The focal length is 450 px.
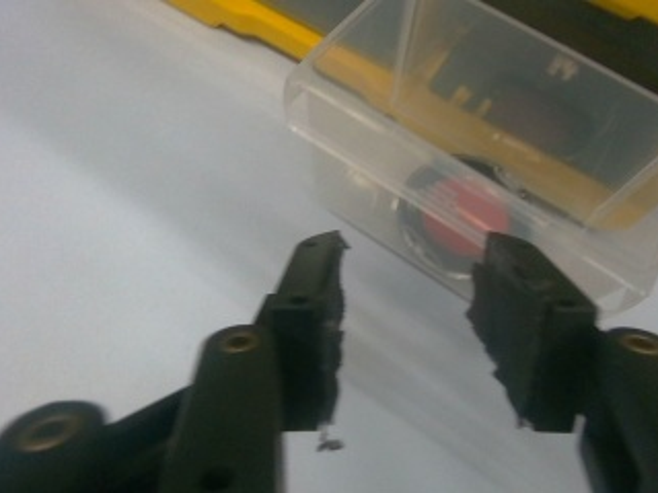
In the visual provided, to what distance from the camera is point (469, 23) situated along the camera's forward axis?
0.171 meters

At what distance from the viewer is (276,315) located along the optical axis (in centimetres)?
7.5

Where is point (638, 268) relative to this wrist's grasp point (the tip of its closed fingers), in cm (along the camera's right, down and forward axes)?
(6.7, 0.0, 0.5)

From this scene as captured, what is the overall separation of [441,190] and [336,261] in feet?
0.167

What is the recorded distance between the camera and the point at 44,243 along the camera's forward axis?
8.78 inches

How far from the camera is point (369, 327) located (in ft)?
0.681

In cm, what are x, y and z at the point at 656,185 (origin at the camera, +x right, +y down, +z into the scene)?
(12.2, -2.3, 15.6)

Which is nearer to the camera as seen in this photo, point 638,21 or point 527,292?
point 527,292

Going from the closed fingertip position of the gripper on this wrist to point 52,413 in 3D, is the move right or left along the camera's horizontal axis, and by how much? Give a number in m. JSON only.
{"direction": "left", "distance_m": 0.054}

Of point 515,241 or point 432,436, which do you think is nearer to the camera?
point 515,241

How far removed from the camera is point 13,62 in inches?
10.70

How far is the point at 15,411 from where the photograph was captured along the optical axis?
0.627 feet

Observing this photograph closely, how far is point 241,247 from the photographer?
0.224 m

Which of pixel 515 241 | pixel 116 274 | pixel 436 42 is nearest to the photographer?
pixel 515 241

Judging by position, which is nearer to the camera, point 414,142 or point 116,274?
point 414,142

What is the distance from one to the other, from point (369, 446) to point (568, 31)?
0.188m

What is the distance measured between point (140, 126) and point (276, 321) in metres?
0.217

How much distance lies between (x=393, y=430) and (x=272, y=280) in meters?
0.087

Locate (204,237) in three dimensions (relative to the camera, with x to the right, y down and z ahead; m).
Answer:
(-0.061, -0.005, 0.226)

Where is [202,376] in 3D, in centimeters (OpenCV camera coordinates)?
(-1.7, 1.8, 6.4)

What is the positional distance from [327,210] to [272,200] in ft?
0.096

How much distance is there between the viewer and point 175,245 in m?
0.224

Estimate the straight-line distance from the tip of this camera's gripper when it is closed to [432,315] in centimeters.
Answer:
10.7

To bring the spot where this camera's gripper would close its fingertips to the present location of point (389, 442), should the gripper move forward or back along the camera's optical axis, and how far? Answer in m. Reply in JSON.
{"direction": "forward", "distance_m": 0.075}

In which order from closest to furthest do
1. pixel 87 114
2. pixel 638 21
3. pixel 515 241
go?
pixel 515 241, pixel 638 21, pixel 87 114

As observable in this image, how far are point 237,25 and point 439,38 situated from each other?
142 millimetres

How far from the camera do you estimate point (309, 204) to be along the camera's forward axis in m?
0.235
